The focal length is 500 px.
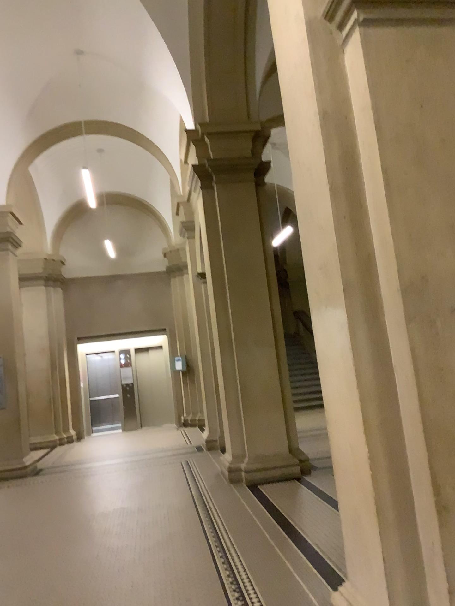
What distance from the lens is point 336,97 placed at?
252 cm

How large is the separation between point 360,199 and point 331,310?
561 millimetres

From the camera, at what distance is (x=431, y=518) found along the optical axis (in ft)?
7.05

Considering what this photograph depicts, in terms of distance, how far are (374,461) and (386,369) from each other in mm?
425

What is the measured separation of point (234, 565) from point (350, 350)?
224cm

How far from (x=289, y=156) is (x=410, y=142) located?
2.35 ft

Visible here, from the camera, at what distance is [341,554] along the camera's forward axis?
337 centimetres

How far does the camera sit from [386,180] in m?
2.31

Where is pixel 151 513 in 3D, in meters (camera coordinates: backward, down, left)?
(-4.97, 2.14, 0.74)

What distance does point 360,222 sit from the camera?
8.02ft

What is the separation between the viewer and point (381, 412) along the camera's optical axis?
231cm

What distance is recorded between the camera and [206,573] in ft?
12.2

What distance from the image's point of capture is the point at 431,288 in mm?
2182

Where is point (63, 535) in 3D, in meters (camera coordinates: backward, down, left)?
(-4.64, 2.20, 1.50)

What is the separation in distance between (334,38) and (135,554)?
399cm

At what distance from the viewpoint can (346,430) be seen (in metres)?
2.55

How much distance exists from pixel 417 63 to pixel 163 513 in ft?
14.4

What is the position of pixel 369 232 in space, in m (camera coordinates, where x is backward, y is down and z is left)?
(-2.43, -0.31, -0.69)
